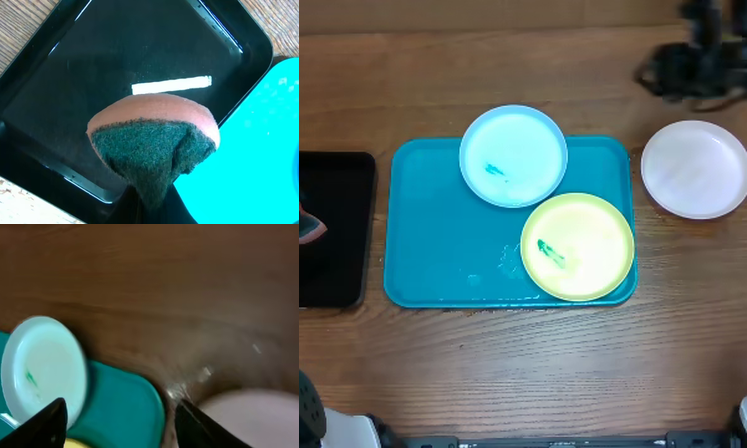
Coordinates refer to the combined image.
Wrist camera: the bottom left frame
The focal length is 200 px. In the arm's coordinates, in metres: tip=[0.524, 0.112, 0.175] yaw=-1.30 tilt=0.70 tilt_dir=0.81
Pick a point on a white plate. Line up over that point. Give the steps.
White plate: pixel (259, 417)
Going straight down, the gripper lands at: (177, 383)
Offset right in the image: about 0.086 m
Offset up in the image: about -0.033 m
Image right, in the arm's axes = (cos(yaw), sin(yaw)) = (cos(-1.30), sin(-1.30)) = (0.267, -0.964)
Image up, in the arm's axes = (-sin(yaw), cos(yaw)) = (0.964, 0.267)
Move = offset right * image right + offset up * image up = 0.086 * (0.267, -0.964) + (-0.033) * (0.964, 0.267) = (-0.009, -0.092) m
Target = tip + move = (0.524, 0.112) + (-0.009, -0.092) = (0.515, 0.020) m
Length of the move = sqrt((-0.009)^2 + (-0.092)^2) = 0.092 m
Lined up before moving (within 0.02 m)? 0.092 >= 0.02, so no
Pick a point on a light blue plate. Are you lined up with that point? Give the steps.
Light blue plate: pixel (44, 370)
Going straight down, the gripper lands at: (177, 383)
Offset right in the image: about -0.219 m
Offset up in the image: about 0.014 m
Image right, in the arm's axes = (cos(yaw), sin(yaw)) = (cos(-1.30), sin(-1.30)) = (0.267, -0.964)
Image up, in the arm's axes = (-sin(yaw), cos(yaw)) = (0.964, 0.267)
Move = offset right * image right + offset up * image up = -0.219 * (0.267, -0.964) + 0.014 * (0.964, 0.267) = (-0.045, 0.215) m
Target = tip + move = (0.524, 0.112) + (-0.045, 0.215) = (0.479, 0.327) m
Length of the move = sqrt((-0.045)^2 + 0.215^2) = 0.220 m
Lined up (within 0.02 m)? 0.220 >= 0.02, so no
